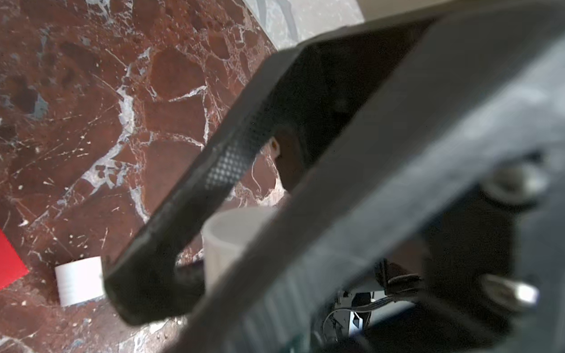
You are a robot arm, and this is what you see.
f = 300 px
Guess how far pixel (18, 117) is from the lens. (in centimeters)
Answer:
Somewhere near 18.4 centimeters.
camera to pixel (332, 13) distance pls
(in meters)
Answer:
Its depth is about 0.514 meters.
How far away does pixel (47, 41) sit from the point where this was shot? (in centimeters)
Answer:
That's 21.2 centimeters.
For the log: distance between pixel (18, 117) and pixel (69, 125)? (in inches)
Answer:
It comes to 1.1 inches.
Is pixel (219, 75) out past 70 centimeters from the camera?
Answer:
No
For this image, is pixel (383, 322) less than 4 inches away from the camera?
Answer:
Yes
